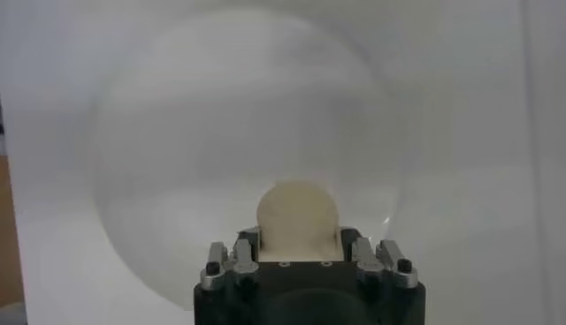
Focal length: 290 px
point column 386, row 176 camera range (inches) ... 12.9
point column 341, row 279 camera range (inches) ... 5.8
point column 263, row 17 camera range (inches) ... 11.8
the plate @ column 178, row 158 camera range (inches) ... 11.9
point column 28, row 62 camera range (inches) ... 11.4
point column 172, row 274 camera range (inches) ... 11.8
